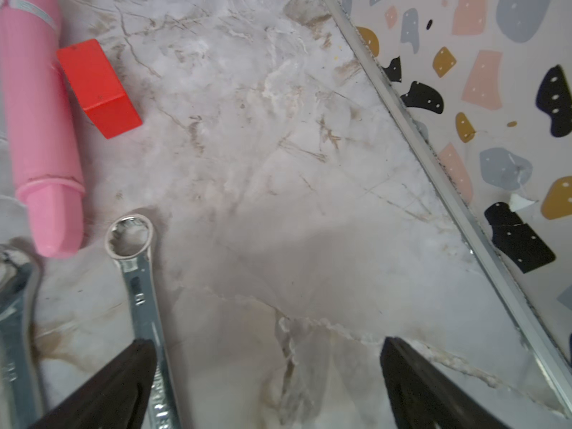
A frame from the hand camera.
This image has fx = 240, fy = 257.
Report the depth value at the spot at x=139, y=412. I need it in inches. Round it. 3 inches
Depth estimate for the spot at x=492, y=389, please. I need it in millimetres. 152 millimetres
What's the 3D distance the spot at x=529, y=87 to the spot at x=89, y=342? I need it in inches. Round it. 13 inches
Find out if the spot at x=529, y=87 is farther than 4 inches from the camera yep
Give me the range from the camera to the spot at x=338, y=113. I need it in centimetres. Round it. 21 centimetres
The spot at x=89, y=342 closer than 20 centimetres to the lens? yep
